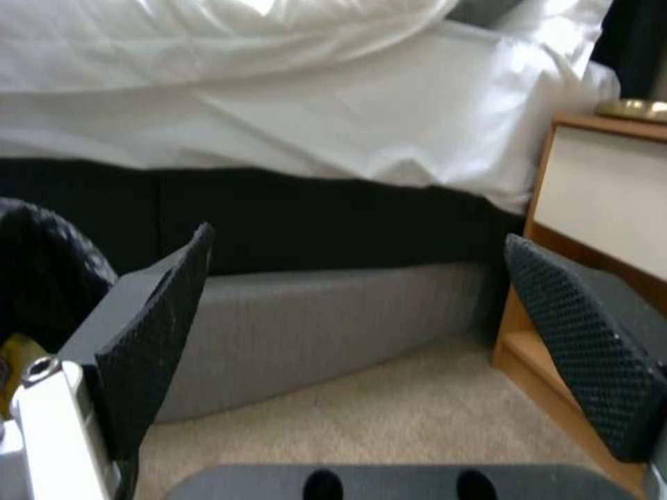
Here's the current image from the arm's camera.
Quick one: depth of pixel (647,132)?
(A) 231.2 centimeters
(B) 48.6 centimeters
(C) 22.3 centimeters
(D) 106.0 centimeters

B

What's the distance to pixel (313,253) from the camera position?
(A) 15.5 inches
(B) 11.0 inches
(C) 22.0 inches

C

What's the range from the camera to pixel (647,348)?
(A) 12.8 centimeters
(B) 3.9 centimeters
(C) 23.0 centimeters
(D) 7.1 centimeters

D

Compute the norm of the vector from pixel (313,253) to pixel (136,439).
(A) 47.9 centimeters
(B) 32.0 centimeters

A

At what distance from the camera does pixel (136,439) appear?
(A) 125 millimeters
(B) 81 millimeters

B

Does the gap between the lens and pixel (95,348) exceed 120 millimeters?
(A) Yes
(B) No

B

